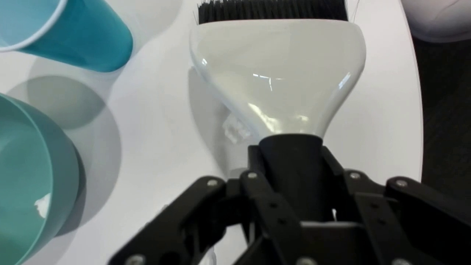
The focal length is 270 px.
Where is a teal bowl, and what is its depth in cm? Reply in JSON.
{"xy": [63, 166], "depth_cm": 24.1}
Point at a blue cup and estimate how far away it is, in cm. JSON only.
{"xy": [88, 33], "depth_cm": 21.6}
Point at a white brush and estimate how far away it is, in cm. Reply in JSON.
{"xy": [283, 66], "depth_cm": 16.1}
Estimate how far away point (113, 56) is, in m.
0.268
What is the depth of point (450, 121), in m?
0.999
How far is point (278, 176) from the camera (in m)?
0.133
